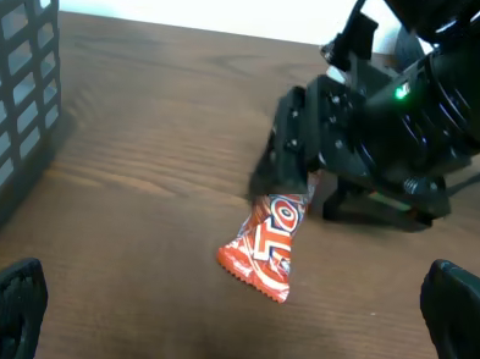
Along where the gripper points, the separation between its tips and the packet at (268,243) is 14.4 cm.
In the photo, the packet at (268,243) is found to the right of the gripper.
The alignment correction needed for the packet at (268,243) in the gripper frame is 2.6 cm right and 11.2 cm down.
